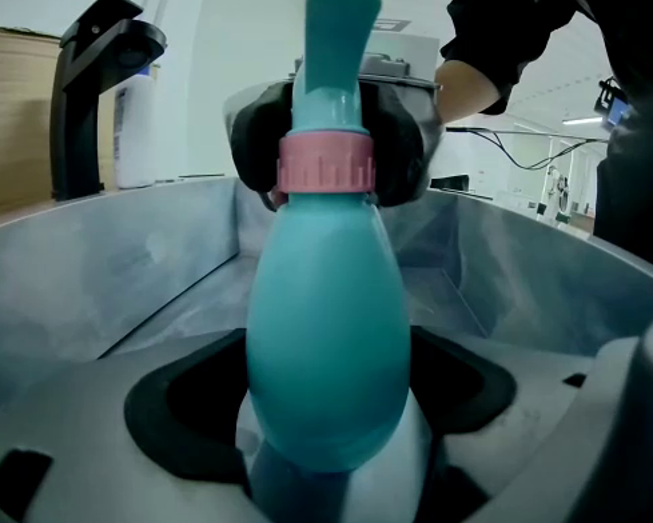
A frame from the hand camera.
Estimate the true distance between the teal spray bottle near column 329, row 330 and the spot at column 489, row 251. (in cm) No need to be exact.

21 centimeters

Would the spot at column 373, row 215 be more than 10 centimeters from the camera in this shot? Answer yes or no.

no

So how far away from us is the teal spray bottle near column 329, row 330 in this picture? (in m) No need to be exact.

0.06 meters

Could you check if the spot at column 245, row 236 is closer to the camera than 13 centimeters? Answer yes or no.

no

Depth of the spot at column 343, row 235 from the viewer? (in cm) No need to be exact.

6 centimeters

